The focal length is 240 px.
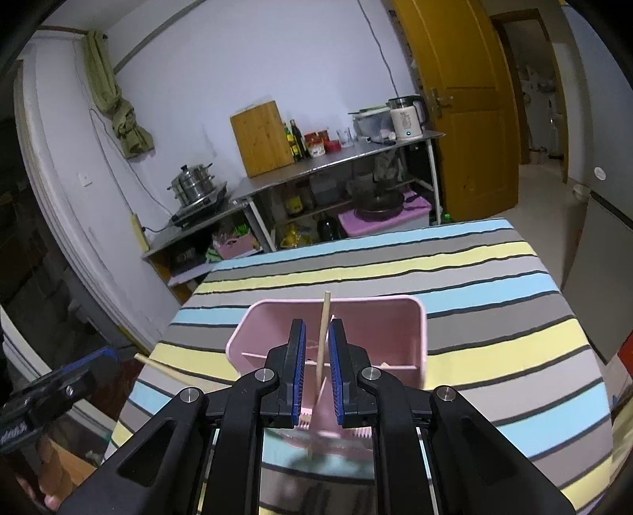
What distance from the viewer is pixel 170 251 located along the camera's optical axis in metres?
1.35

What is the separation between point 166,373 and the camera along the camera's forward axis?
350 mm

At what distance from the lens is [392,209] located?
1.26m

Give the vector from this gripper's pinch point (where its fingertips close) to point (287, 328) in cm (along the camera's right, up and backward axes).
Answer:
(-2.6, -2.2, -9.2)

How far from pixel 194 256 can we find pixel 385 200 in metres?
1.18

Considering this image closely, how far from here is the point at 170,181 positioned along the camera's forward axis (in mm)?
1405

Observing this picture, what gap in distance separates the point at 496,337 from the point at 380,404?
0.848 feet

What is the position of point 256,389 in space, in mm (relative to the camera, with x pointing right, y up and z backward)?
(-19, -40, -70)

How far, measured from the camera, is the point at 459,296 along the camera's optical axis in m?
0.29

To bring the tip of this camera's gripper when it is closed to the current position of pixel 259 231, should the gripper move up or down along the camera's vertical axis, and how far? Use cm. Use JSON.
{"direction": "up", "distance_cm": 21.6}

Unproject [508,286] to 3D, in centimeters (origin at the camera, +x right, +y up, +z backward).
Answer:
(27.6, -3.0, -26.7)

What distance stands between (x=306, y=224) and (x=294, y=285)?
122.7 centimetres

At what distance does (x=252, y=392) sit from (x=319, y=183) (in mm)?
1496

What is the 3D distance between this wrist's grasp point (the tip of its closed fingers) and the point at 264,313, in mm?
98

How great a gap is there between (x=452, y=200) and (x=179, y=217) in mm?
1646

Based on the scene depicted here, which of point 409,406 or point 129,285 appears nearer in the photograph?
point 409,406

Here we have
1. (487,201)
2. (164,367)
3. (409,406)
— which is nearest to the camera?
(409,406)

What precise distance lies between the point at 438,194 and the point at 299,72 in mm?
1140

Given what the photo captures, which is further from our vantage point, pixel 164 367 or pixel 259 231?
pixel 259 231

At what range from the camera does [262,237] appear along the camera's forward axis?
1.26 m

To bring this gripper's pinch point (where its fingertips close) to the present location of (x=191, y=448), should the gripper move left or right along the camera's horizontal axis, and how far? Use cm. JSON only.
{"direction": "left", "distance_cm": 3.5}

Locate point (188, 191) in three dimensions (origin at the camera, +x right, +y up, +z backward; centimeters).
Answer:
(-70.3, 41.4, -117.8)

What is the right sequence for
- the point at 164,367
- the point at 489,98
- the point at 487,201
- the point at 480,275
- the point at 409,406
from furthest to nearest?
the point at 487,201
the point at 489,98
the point at 164,367
the point at 480,275
the point at 409,406

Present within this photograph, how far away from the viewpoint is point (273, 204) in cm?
146.1

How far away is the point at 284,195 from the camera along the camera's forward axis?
4.793 ft

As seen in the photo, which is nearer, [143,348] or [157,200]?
[143,348]

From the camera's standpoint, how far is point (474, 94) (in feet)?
3.23
